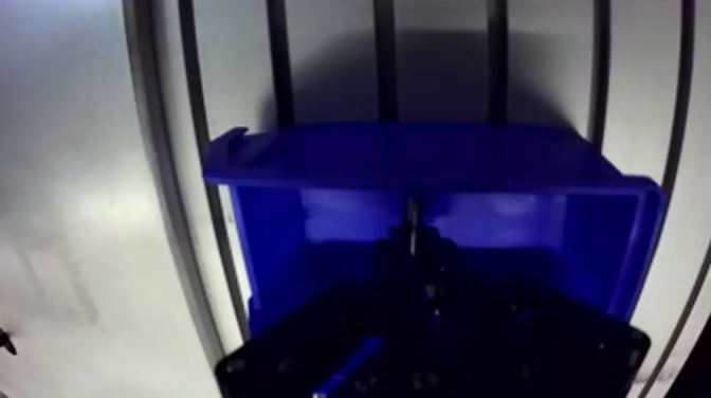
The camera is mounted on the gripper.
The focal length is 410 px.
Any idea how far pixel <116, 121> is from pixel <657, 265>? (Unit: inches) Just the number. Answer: 12.7
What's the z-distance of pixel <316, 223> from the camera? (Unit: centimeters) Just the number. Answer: 21.1
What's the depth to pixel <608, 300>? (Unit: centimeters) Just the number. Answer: 12.2
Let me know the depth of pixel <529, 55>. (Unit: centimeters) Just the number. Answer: 15.5
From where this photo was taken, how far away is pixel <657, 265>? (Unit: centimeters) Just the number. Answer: 17.8
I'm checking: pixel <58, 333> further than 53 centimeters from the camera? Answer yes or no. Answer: no
